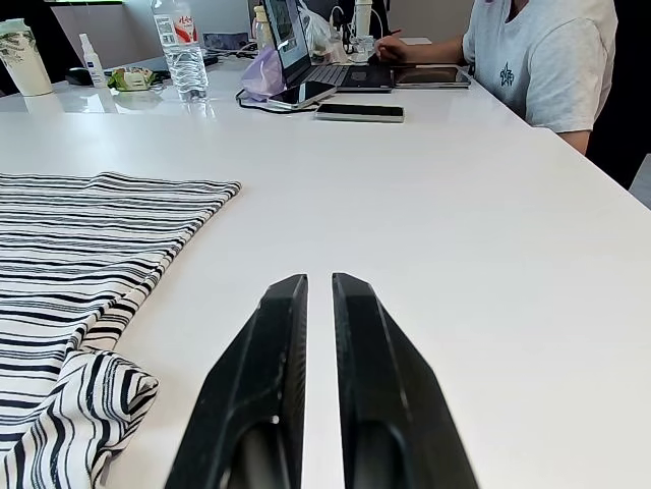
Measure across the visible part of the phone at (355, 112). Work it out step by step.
Actual size ≈ 15.8 cm
Edges: (315, 111), (404, 115)
Size in pixels = √((404 - 315)² + (115 - 111)²) = 89 px
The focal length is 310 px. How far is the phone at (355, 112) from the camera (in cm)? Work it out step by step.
Depth = focal length · actual size / size in pixels = 310 · 15.8 / 89 = 55.0 cm
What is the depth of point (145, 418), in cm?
15.4
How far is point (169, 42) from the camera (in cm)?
61.8
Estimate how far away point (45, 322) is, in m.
0.199
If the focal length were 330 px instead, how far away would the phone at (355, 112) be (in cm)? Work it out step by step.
Depth = focal length · actual size / size in pixels = 330 · 15.8 / 89 = 58.6 cm
